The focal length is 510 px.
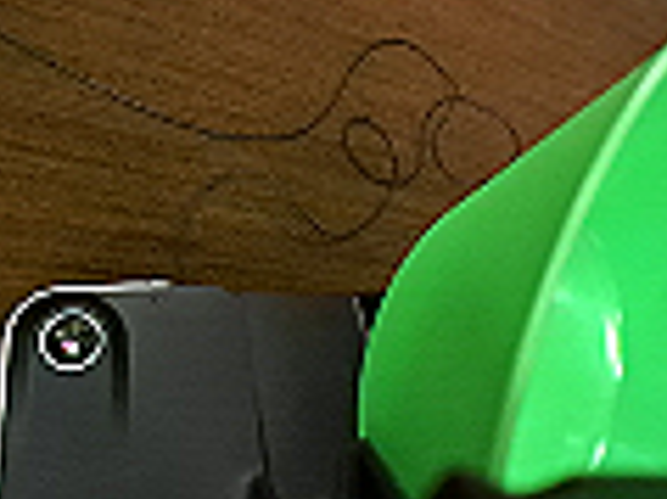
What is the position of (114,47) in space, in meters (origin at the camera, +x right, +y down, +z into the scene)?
(-0.385, -0.356, 0.863)

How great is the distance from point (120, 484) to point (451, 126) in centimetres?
110.6

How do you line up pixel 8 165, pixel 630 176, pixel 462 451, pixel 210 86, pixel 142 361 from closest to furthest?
pixel 462 451 → pixel 630 176 → pixel 142 361 → pixel 8 165 → pixel 210 86

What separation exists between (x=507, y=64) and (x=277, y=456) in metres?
1.37

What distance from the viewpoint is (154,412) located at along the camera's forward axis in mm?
452

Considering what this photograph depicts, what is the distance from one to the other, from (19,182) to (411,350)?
0.77 metres

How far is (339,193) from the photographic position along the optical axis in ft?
3.35

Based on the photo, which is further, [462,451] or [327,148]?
[327,148]

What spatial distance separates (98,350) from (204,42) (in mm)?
722

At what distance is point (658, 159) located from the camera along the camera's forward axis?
17.0 cm

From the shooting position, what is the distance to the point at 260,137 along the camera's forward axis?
96.5cm

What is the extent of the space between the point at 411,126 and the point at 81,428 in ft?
3.24

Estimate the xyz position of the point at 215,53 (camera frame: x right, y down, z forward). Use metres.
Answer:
(-0.231, -0.384, 0.974)

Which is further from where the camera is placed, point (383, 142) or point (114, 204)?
point (383, 142)

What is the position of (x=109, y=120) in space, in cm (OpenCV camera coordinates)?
(-37.4, -21.5, 81.7)

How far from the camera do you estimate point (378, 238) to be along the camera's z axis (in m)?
1.04

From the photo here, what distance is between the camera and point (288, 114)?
1.02 meters

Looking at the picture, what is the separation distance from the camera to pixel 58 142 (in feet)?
2.51

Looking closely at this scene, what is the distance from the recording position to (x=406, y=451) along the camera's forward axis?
0.410 ft

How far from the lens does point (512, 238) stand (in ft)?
0.39

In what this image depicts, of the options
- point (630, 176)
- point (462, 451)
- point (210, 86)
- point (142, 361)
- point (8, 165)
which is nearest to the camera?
point (462, 451)

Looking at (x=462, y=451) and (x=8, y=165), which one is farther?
(x=8, y=165)

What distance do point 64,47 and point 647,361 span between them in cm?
92.2
